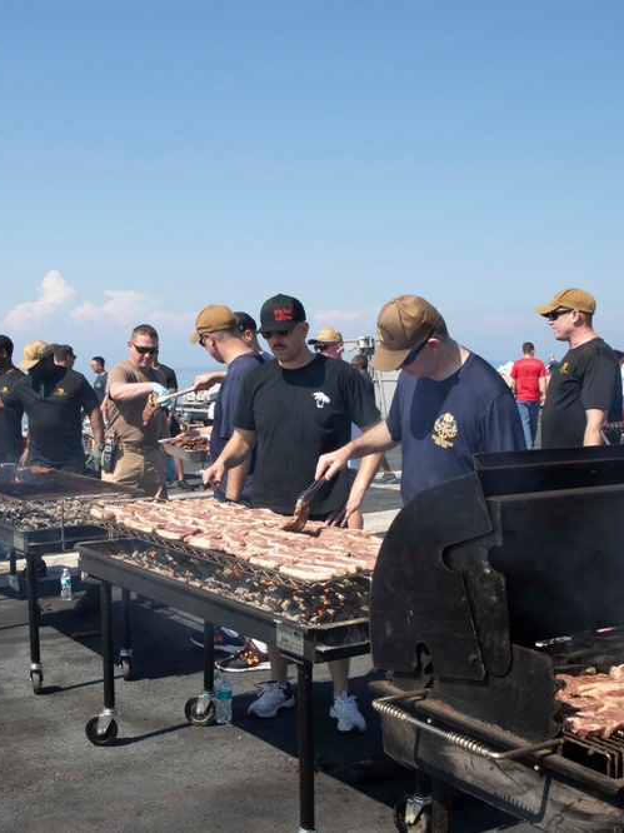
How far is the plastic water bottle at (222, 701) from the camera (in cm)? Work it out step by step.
Opposite edges: (223, 672), (223, 725)
True size ~ 30.6 cm
Apparent size = 725 - 672 = 53 px
Focal length ~ 940 px
Distance = focal length * true size / apparent size = 940 * 30.6 / 53 = 542.7 cm
